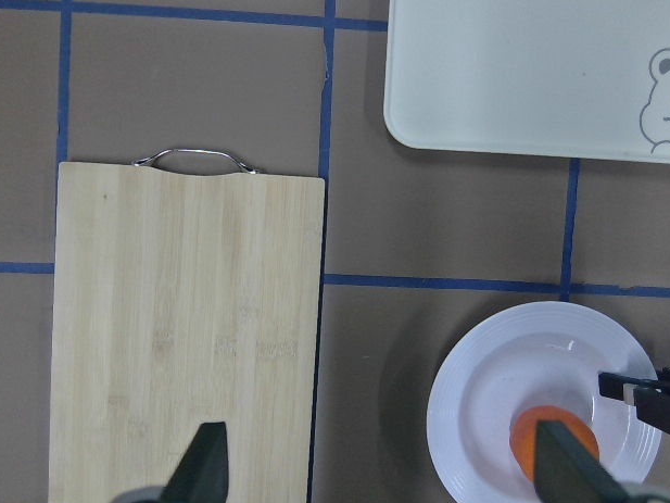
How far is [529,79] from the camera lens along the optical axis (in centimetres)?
47.5

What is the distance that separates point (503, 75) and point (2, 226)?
489 mm

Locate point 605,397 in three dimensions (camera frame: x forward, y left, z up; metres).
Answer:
(0.483, -0.261, -0.141)

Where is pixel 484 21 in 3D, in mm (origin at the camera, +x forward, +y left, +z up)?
(470, -140, 215)

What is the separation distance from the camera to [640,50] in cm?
47.8

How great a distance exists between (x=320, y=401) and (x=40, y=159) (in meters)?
0.347

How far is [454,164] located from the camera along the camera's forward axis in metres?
0.481

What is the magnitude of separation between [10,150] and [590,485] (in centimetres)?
52.2

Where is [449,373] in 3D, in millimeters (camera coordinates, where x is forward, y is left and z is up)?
(459, -104, -111)

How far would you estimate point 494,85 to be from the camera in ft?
1.555

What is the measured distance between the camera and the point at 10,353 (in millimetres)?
476

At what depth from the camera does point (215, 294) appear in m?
0.474

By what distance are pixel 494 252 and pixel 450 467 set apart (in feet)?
0.676

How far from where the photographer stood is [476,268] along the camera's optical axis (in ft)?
1.601

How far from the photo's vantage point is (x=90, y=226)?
46.7 centimetres

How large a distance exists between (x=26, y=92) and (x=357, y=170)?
313 millimetres

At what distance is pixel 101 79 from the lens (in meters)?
0.464

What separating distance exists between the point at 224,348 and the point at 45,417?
18.5cm
